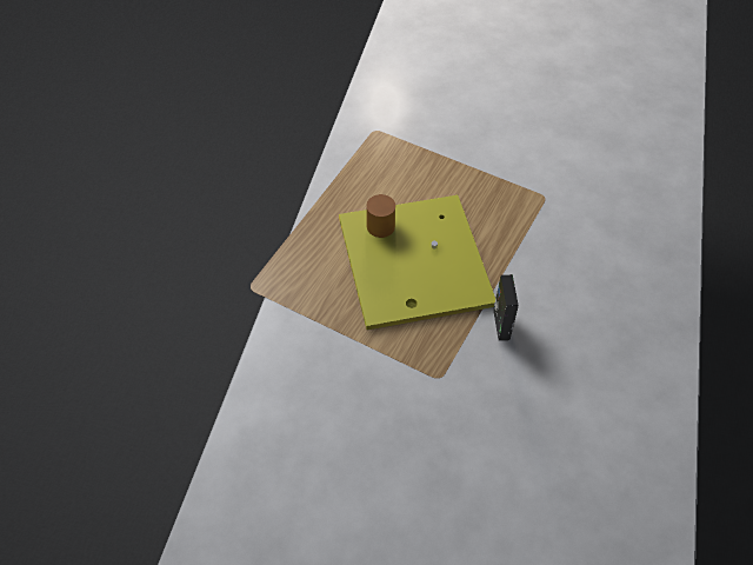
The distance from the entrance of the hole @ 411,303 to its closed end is 0.3 in.
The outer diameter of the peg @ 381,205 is 1.5 in.
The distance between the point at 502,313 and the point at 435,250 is 6.1 in.
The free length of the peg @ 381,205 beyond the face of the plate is 1.7 in.
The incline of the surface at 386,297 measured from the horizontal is 0 deg.
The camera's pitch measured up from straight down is 36 deg.
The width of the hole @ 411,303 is 0.6 in.
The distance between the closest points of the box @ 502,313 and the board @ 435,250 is 0.2 in.
